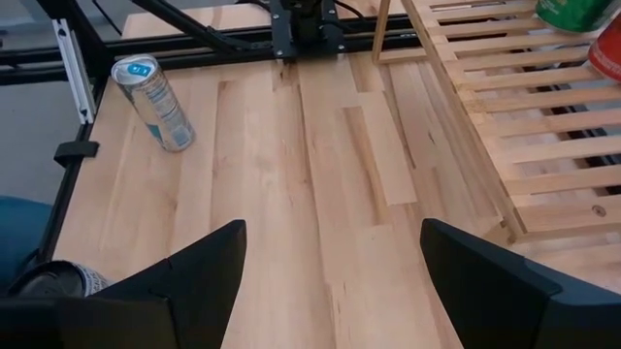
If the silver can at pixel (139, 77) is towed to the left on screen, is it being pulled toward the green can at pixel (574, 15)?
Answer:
No.
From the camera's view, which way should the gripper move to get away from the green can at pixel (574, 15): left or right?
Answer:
Left.
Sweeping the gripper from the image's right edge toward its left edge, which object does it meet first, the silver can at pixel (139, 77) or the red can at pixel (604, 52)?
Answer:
The red can.
